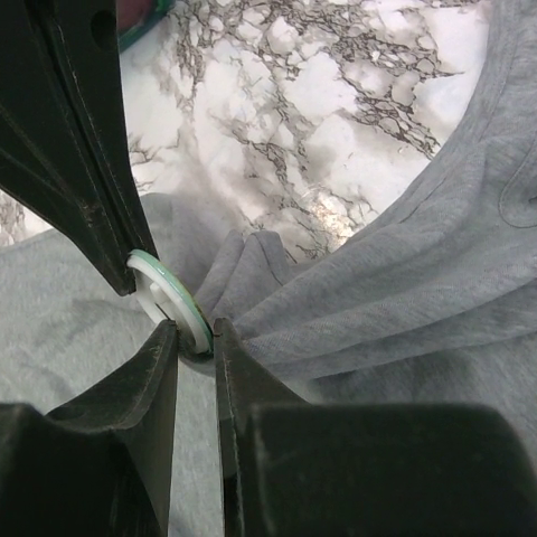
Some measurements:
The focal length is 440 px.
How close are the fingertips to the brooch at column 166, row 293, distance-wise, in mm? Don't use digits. twenty millimetres
